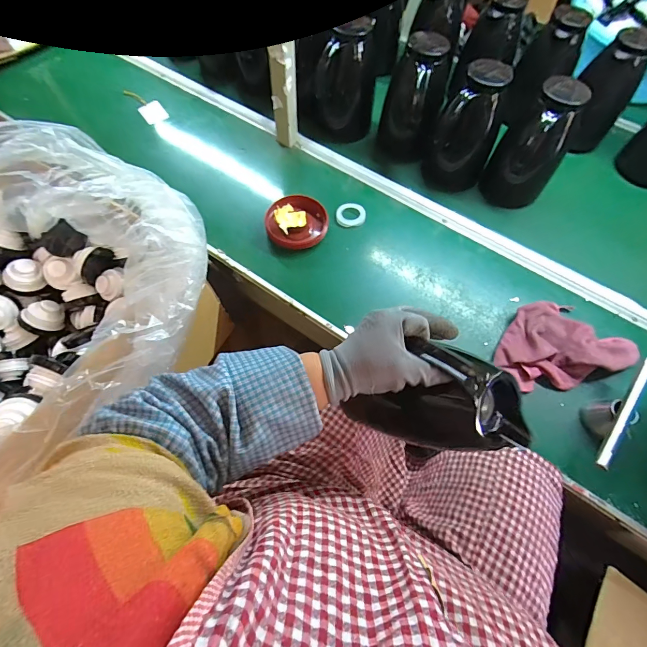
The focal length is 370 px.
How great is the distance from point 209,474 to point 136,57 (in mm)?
1177

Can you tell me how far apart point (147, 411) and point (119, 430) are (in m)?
0.023

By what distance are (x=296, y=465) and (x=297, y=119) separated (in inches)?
28.82

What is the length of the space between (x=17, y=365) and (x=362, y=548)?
697mm

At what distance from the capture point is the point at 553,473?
53.1cm

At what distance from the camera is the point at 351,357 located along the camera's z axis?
348 mm

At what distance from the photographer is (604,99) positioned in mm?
801

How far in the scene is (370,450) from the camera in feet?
1.839

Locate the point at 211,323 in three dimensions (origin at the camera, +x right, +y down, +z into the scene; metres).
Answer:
(-0.228, 0.000, 0.750)

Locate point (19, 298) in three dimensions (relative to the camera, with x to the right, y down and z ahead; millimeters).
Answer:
(-600, -48, 720)

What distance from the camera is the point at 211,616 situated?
16.1 cm

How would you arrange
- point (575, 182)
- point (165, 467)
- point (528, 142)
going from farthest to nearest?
1. point (575, 182)
2. point (528, 142)
3. point (165, 467)

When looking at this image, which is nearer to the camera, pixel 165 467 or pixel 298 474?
pixel 165 467

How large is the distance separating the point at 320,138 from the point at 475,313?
55.4 centimetres

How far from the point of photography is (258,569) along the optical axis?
19.5cm

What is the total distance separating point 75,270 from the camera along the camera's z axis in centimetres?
70.8

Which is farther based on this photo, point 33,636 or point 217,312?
point 217,312

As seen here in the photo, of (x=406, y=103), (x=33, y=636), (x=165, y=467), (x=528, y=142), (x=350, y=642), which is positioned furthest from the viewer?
(x=406, y=103)

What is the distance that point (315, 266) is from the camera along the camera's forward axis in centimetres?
73.6

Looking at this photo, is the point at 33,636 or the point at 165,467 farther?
the point at 165,467

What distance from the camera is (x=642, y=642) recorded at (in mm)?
498

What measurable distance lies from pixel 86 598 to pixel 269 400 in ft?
0.615

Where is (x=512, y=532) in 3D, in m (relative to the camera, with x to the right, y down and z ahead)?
(0.240, 0.265, 0.471)
